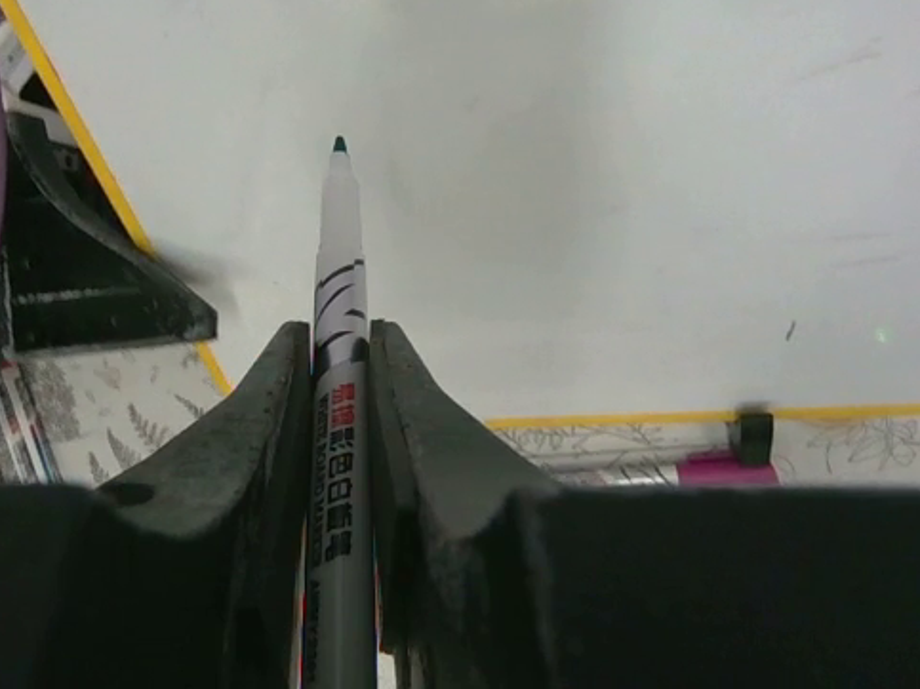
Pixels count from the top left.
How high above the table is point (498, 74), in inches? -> Relative to the table, the height of point (498, 74) is 6.2 in.
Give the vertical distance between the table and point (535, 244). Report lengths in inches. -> Measured up from the table, point (535, 244) is at 4.1 in.
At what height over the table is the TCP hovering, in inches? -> The fingertips are 10.6 in off the table.
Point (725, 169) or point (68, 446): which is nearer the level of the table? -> The one that's lower is point (68, 446).
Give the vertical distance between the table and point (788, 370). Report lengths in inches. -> Measured up from the table, point (788, 370) is at 1.8 in.
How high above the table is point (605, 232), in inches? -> Point (605, 232) is 4.2 in above the table.
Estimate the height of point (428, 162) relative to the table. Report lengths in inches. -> Point (428, 162) is 5.4 in above the table.
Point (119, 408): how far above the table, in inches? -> Relative to the table, the height of point (119, 408) is 0.0 in.
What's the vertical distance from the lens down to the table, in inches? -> The lens's height over the table is 16.3 in.
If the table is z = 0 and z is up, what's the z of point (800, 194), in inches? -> Point (800, 194) is 4.5 in above the table.
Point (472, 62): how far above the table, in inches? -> Point (472, 62) is 6.4 in above the table.
